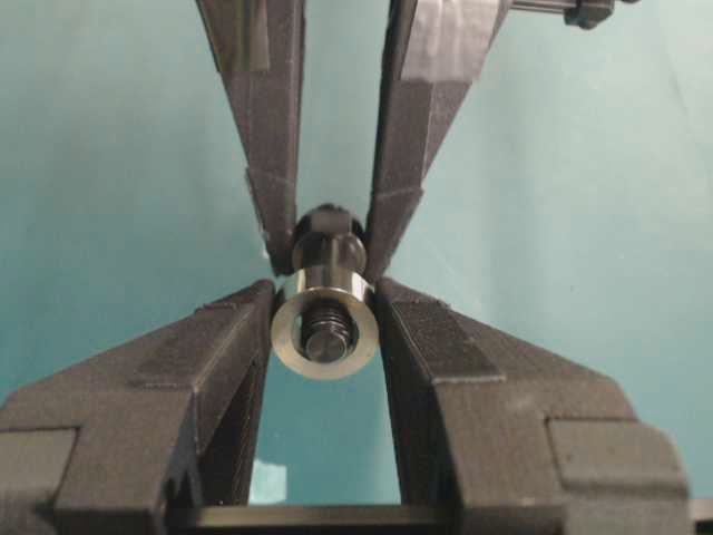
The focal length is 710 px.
What's the depth of the washer at x=324, y=334 in this frame?
Answer:
~155 millimetres
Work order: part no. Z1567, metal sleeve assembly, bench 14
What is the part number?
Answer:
The part number is Z1567.
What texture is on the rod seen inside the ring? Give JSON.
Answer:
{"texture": "screw threads"}
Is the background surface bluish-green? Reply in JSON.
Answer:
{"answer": "yes"}
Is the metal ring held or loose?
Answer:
Held between gripper jaws
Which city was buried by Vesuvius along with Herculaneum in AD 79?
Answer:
Pompeii was buried along with Herculaneum.
